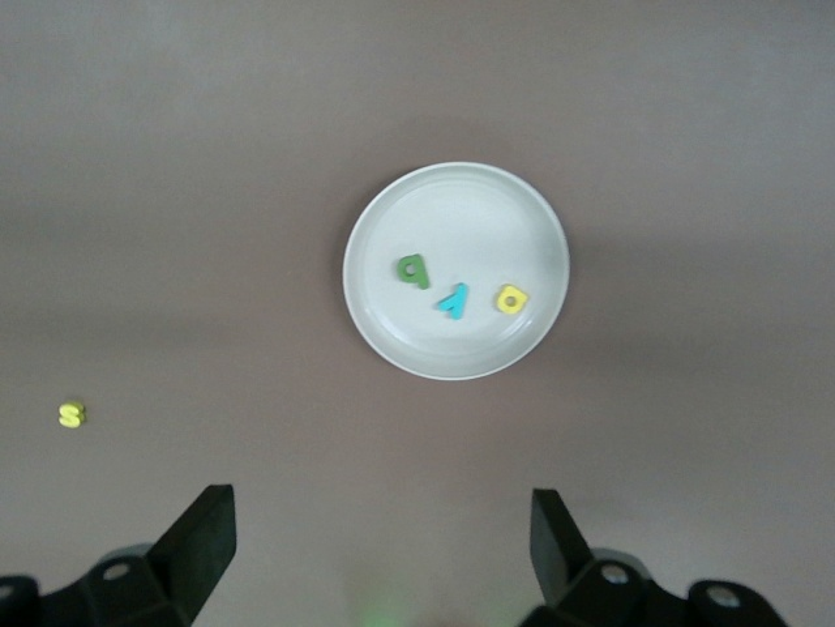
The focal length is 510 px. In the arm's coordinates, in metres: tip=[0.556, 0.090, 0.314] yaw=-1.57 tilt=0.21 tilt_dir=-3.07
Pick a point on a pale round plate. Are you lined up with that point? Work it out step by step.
Pale round plate: at (483, 229)
Spot straight below the gripper: (399, 271)
Error right in the image ≈ 0.076 m
Error up in the image ≈ 0.037 m
Image right, in the arm's axes = (cos(yaw), sin(yaw)) = (cos(-1.57), sin(-1.57)) = (0.001, -1.000)
Image up, in the arm's axes = (-sin(yaw), cos(yaw)) = (1.000, 0.001)
Move = error right × image right + error up × image up = 0.076 × (0.001, -1.000) + 0.037 × (1.000, 0.001) = (0.037, -0.076) m
Goal = tip + move = (0.556, 0.090) + (0.037, -0.076) = (0.593, 0.014) m
Length of the move = √(0.037² + (-0.076)²) = 0.085 m
Lined up (within 0.02 m)? 0.085 ≥ 0.02, so no
